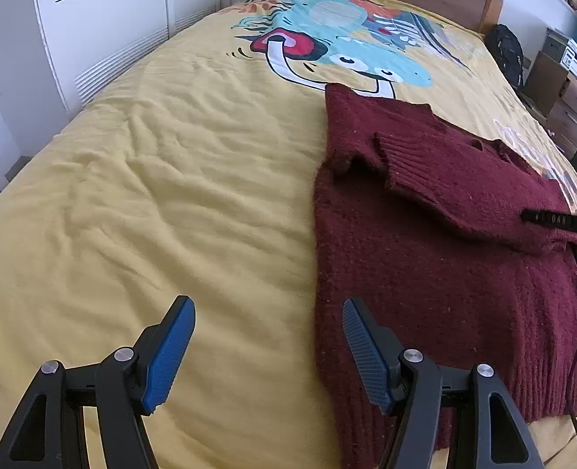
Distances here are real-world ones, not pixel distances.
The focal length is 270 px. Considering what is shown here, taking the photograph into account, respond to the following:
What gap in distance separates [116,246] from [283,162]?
0.620 feet

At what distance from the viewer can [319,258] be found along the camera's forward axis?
8.53 inches

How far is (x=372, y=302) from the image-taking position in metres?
0.20

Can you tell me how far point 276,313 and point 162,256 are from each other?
4.23 inches

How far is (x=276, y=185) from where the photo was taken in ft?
0.87

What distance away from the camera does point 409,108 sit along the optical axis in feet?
1.18

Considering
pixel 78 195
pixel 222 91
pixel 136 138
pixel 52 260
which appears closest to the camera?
pixel 52 260

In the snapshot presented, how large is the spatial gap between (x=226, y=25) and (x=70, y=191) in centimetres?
70.5

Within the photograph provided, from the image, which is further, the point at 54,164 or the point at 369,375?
the point at 54,164

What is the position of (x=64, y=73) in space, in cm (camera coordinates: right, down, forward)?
(-67.3, -49.3, 50.2)

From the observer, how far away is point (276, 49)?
0.48m

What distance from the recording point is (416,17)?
931mm

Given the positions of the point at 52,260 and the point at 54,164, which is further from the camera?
the point at 54,164

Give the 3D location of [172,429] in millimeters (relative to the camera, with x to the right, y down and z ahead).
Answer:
(-77, 137, 140)

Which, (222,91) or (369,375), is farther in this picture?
(222,91)

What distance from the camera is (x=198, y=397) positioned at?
15.7cm

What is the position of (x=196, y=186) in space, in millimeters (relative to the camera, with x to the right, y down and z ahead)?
(-91, -48, 256)

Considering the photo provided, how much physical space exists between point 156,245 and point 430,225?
0.26 metres

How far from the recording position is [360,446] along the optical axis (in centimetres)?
13.8

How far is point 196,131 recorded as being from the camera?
30.6cm

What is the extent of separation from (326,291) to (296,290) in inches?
0.97

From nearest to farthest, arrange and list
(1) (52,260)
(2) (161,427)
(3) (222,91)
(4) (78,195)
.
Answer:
(2) (161,427)
(1) (52,260)
(4) (78,195)
(3) (222,91)

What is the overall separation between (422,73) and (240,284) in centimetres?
67.3
